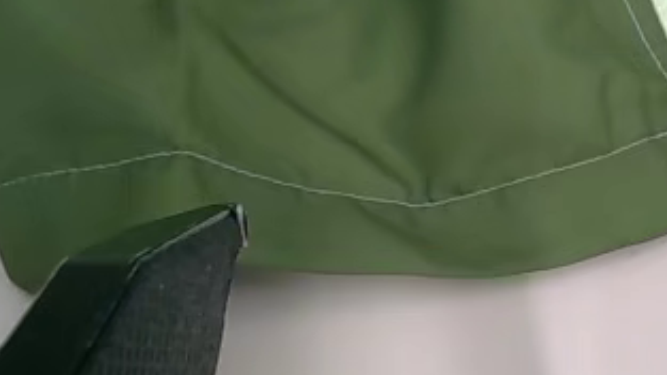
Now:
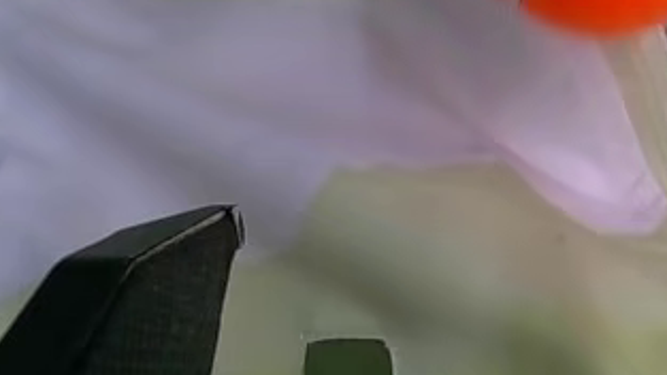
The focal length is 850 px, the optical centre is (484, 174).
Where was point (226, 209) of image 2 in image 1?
on the gripper
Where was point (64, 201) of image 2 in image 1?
out of view
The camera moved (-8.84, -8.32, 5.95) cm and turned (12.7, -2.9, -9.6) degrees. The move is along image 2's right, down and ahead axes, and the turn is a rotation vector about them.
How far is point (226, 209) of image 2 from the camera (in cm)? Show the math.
In image 1: it moves with the camera, so can't triangulate
Depth by eye ≈ 10.1 cm
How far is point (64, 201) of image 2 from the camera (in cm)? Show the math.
In image 1: out of view, so can't triangulate
Depth by eye ≈ 18.5 cm
